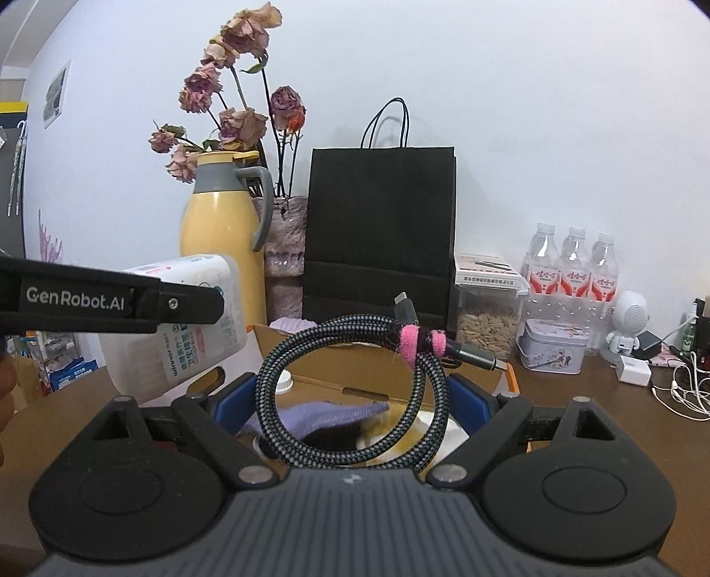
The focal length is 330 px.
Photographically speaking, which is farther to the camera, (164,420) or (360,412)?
(360,412)

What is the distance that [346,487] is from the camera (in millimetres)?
52

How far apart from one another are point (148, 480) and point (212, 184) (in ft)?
1.571

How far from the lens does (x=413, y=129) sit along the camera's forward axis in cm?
55.9

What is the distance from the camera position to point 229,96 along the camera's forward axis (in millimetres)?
654

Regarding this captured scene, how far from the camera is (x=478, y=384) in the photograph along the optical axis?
0.347 meters

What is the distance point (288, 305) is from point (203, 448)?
22.31 inches

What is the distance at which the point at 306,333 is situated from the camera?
15.2cm

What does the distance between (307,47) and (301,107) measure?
0.321 metres

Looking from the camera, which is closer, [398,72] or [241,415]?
[241,415]

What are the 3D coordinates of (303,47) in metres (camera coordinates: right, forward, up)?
(-0.113, 0.576, 0.552)

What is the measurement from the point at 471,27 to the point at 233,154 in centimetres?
51.3

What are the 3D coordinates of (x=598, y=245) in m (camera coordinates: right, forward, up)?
(0.439, 0.472, 0.092)

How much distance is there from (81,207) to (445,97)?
1433 mm

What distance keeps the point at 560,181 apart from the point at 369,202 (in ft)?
1.156

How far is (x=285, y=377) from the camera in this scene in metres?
0.403

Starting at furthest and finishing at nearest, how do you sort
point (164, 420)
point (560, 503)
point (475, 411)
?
point (475, 411)
point (164, 420)
point (560, 503)

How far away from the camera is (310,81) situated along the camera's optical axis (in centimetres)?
59.6

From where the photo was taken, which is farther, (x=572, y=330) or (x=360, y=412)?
(x=572, y=330)

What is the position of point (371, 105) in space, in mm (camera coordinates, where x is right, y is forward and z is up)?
(34, 572, 373)

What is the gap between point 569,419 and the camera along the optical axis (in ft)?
0.231

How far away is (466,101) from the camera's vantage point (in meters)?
0.510

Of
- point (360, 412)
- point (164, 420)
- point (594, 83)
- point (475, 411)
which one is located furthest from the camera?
point (594, 83)
